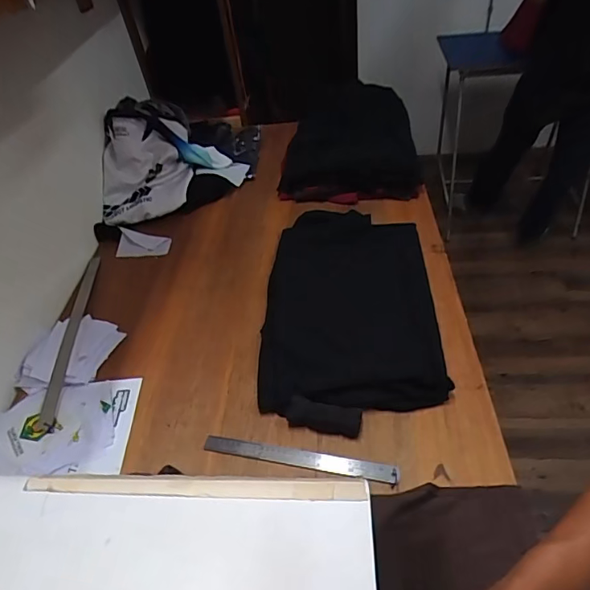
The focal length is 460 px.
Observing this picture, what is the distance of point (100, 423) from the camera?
0.84 meters

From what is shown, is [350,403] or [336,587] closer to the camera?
[336,587]

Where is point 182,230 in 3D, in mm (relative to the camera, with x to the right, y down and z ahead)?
(-300, -172, 1230)

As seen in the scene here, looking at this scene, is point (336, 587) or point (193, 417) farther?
point (193, 417)

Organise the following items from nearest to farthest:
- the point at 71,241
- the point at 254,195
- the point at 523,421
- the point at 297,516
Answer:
the point at 297,516, the point at 71,241, the point at 254,195, the point at 523,421

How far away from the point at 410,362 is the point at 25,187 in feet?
3.04

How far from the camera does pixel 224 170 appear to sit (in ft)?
4.49

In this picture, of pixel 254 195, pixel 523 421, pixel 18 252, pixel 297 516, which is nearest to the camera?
pixel 297 516

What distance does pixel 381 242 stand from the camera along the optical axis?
3.829ft

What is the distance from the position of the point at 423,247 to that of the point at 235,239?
0.47 metres

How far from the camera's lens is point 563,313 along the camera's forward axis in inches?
79.06

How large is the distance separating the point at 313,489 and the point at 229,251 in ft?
2.46

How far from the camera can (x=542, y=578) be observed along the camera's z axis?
0.34 metres

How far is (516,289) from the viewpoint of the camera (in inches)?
83.50

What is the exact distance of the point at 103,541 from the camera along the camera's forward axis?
52.8cm

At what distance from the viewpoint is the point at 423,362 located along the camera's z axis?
83.3 cm

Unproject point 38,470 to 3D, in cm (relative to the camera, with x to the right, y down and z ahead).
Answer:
(-43.3, 29.7, 78.3)

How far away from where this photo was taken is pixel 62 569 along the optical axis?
512 millimetres

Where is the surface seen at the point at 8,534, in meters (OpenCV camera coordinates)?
(-0.336, 0.281, 0.543)

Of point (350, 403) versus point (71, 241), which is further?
point (71, 241)

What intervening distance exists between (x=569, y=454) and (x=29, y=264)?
5.525ft

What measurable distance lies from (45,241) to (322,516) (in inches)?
35.51

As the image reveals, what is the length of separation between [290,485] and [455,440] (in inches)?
13.36
